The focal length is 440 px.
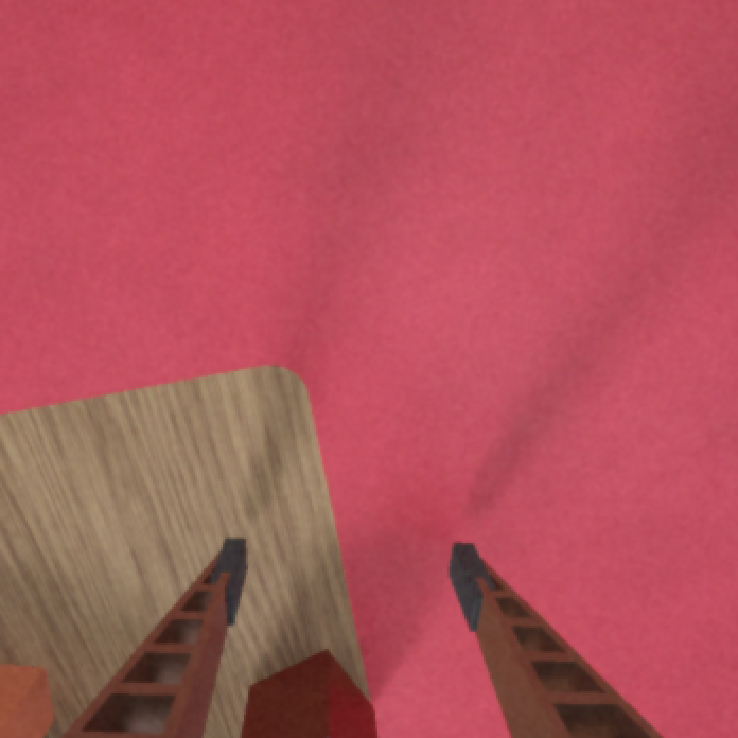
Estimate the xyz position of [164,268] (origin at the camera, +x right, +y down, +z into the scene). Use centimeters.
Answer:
(-6.2, -2.8, 13.0)

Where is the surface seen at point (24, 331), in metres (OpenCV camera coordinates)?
(-0.108, -0.011, 0.128)

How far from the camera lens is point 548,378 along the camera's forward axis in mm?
150

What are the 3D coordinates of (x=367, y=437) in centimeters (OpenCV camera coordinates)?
(-0.2, 2.5, 14.7)

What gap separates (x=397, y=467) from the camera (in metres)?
0.151

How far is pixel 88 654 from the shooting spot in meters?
0.151

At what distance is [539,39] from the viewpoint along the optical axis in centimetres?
13.2

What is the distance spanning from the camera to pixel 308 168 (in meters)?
0.131

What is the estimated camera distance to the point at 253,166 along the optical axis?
12.9 cm

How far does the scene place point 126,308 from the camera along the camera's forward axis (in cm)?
13.1

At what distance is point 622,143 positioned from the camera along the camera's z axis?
5.49 inches

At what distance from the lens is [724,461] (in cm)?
16.3
